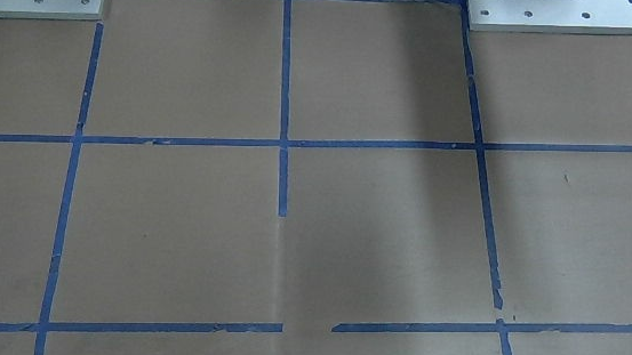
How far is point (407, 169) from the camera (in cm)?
95.6
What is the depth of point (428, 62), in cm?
104.1
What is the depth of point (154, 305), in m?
0.861
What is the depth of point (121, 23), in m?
1.045
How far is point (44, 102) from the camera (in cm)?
98.5
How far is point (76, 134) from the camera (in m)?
0.963
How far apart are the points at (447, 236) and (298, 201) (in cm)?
17.8
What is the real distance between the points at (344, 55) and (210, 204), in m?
0.278
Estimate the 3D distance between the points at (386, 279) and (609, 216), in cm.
28.3
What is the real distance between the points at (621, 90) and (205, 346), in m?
0.624
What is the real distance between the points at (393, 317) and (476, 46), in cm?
40.7
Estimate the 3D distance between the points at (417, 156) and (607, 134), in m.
0.243
